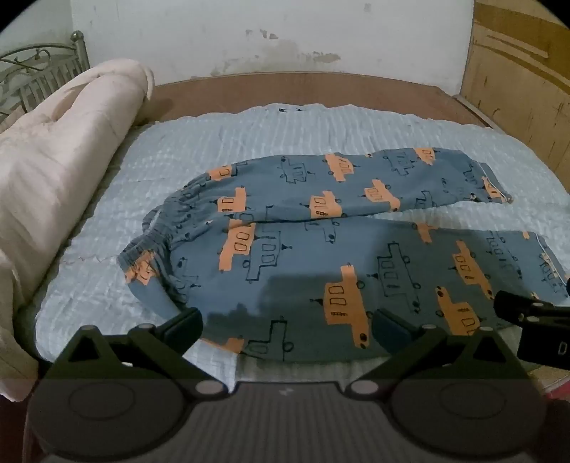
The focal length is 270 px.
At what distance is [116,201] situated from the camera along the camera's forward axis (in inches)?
16.45

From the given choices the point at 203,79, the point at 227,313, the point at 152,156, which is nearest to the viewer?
the point at 227,313

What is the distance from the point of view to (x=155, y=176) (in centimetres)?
46.2

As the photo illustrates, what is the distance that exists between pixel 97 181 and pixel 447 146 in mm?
771

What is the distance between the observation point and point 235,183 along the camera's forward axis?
0.411 meters

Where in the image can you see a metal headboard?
[39,68]

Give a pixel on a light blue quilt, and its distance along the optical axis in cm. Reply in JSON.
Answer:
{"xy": [160, 160], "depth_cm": 49.9}

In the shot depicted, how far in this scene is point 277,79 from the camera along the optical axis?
41.76 inches

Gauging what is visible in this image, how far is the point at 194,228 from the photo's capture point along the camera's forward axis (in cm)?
32.6

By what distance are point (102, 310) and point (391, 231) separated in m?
0.378

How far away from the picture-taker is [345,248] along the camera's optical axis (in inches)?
12.43

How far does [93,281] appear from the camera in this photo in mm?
284

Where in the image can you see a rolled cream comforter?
[61,150]

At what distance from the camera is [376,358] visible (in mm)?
222

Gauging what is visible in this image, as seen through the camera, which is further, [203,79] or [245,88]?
[203,79]

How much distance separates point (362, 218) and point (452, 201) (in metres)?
0.180

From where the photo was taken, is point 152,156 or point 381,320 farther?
point 152,156

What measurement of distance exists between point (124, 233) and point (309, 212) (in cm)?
28.1

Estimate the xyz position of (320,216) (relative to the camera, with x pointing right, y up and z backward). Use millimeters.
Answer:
(41, 36, -350)

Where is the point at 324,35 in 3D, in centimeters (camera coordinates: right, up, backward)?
(17.3, 104.3, -102.5)
